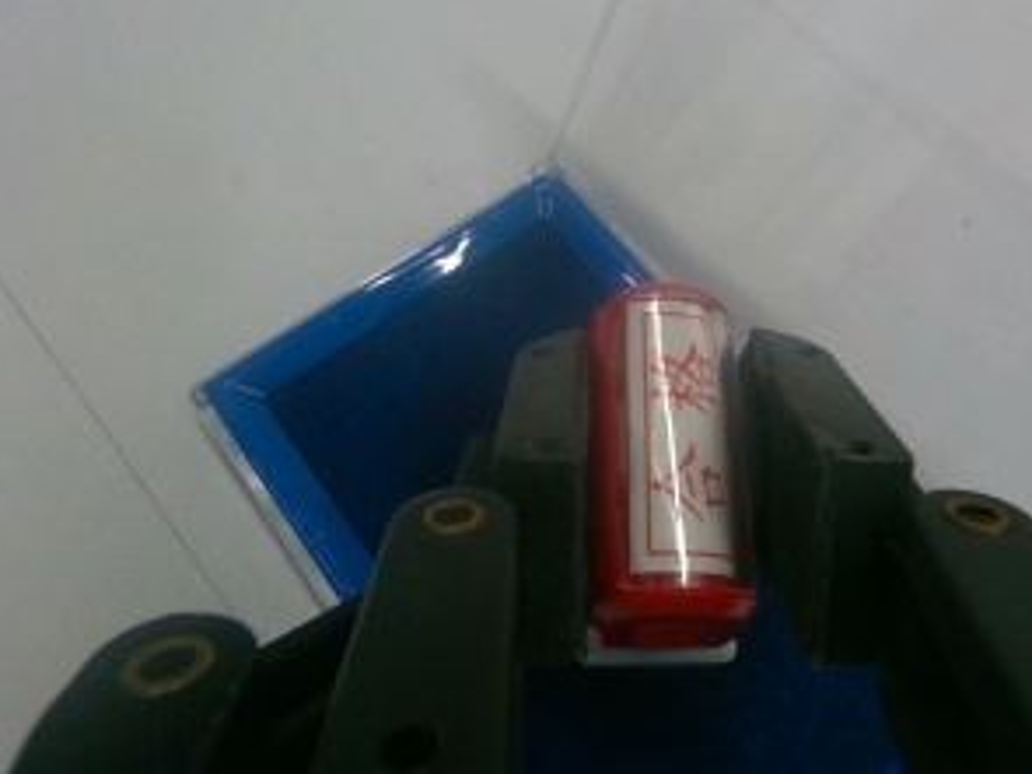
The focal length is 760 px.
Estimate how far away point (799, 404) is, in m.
0.081
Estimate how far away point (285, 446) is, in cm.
13.7
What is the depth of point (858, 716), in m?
0.123
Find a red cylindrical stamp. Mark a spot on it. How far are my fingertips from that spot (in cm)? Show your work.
Where the fingertips would meet: at (660, 397), depth ≈ 11.2 cm
Red cylindrical stamp: at (676, 586), depth ≈ 7.9 cm
Ahead = object depth - fingertip depth = 7.9 - 11.2 = -3.3 cm
Right of the fingertips ≈ -0.1 cm
Down from the fingertips ≈ 1.8 cm
Distance = √(ahead² + right² + down²) = √((-3.3)² + (-0.1)² + 1.8²) = 3.8 cm
